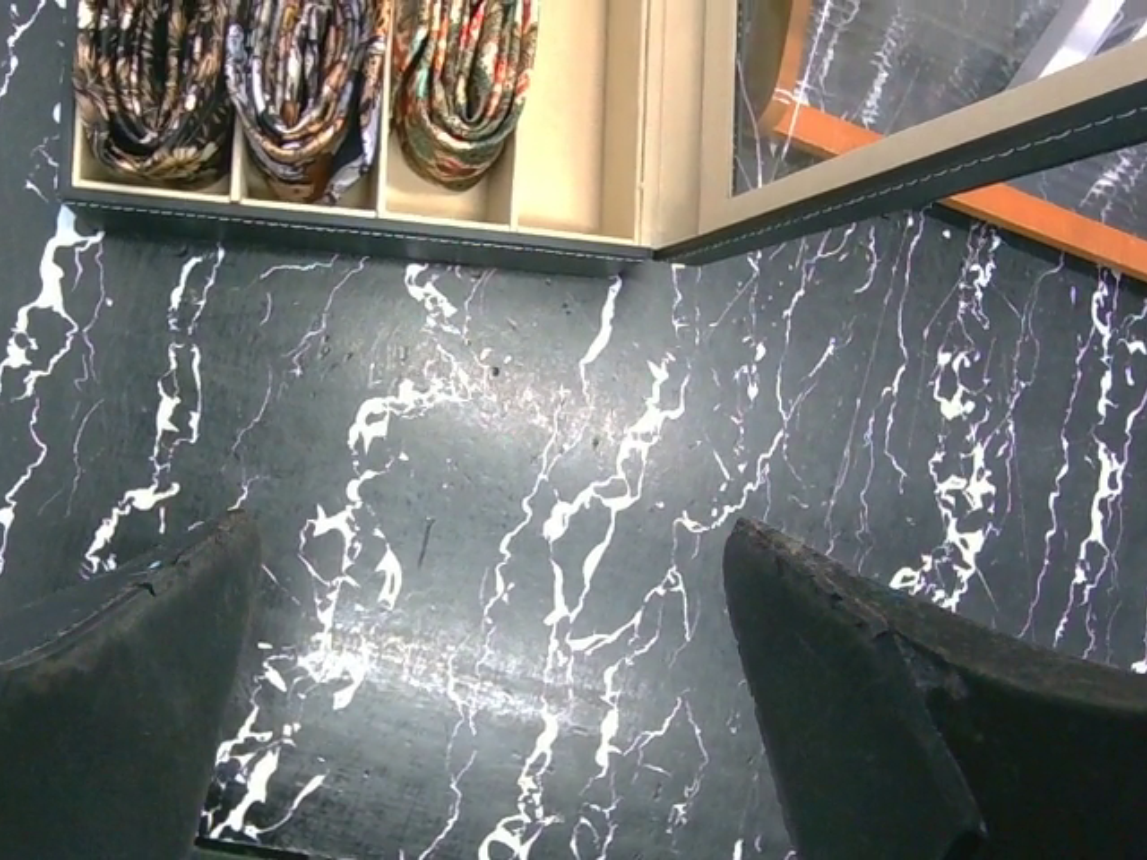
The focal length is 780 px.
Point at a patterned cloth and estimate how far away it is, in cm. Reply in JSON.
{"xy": [466, 40], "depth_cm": 31.7}
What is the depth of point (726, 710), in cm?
42.1
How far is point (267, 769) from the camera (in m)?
0.360
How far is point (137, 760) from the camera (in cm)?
9.9
